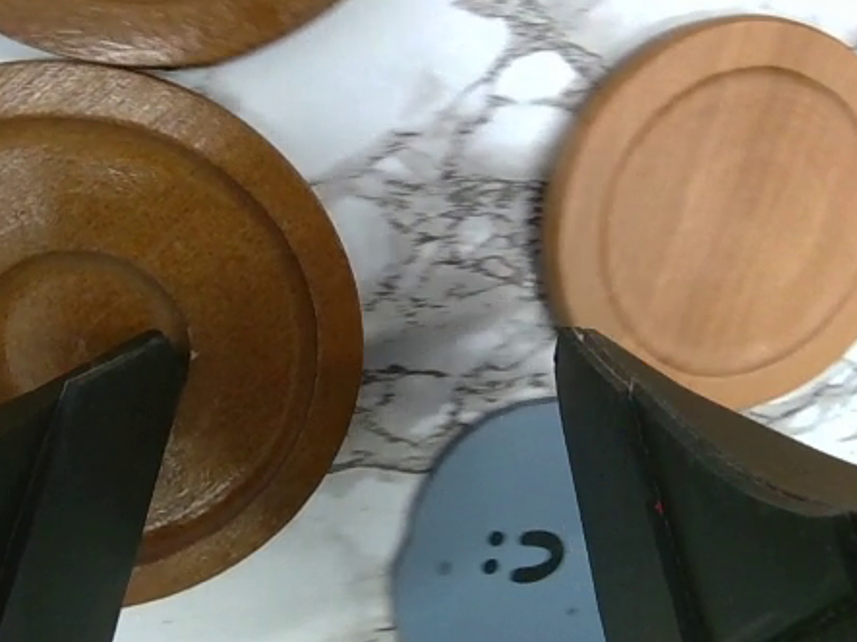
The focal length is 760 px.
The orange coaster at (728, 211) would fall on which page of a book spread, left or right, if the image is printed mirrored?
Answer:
Left
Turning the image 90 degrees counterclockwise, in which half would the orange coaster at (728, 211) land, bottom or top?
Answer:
Top
